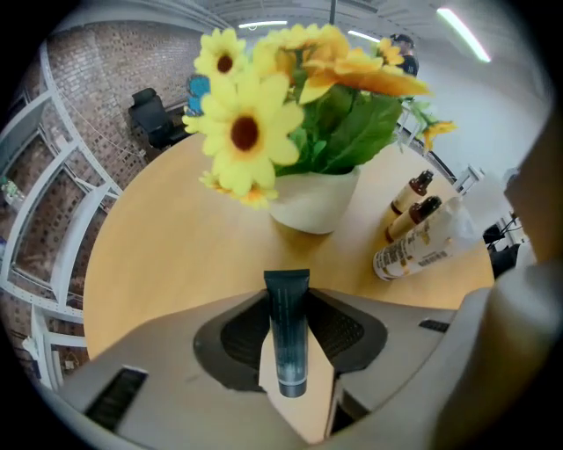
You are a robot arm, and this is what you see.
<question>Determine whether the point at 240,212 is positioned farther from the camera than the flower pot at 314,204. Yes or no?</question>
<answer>yes</answer>
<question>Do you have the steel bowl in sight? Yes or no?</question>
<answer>no</answer>
